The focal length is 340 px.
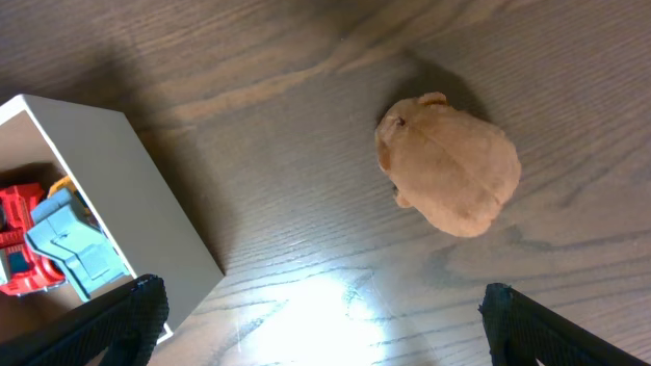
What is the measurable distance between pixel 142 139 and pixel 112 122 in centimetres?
3.2

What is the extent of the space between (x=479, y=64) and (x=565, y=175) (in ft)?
0.403

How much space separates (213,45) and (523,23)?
27.2 cm

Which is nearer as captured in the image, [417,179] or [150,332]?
[150,332]

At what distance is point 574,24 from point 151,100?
38.0cm

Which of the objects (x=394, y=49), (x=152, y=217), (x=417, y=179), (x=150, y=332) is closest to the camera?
(x=150, y=332)

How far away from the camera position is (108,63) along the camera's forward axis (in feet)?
1.019

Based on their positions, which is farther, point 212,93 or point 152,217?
point 212,93

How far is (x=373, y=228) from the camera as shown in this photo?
31.0 cm

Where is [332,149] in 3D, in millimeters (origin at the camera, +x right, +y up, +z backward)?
(6, 31, -306)

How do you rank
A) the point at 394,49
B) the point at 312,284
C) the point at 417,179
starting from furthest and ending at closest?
1. the point at 312,284
2. the point at 394,49
3. the point at 417,179

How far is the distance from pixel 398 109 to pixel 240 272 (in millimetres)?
207

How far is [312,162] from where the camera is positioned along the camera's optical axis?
0.308 meters

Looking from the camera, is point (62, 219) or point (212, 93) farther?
point (212, 93)

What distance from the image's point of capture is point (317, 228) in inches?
12.32

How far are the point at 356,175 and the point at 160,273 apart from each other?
176 mm

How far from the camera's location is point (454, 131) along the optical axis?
226 mm

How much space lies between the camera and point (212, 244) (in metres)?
0.320

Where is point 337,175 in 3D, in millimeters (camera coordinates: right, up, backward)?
(11, 7, -308)

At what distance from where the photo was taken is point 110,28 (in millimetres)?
308

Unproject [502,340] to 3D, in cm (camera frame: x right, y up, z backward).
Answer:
(4.5, -4.0, -8.5)

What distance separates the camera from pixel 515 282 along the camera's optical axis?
307mm

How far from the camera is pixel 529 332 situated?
0.244ft
